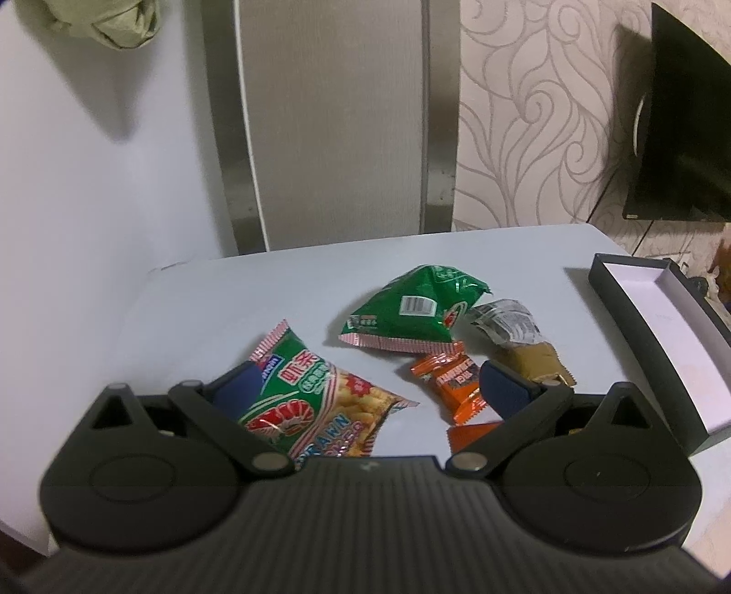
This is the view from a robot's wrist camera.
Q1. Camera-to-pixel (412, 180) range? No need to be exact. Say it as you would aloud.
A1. Twenty-one inches

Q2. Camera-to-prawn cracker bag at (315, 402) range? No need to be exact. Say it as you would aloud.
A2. Nine inches

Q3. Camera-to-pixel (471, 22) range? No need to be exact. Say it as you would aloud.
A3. Seventeen inches

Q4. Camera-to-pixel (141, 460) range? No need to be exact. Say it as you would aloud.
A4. Two inches

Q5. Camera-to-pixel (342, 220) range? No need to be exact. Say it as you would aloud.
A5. Twenty-two inches

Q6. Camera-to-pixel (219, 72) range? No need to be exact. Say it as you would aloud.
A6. Fifteen inches

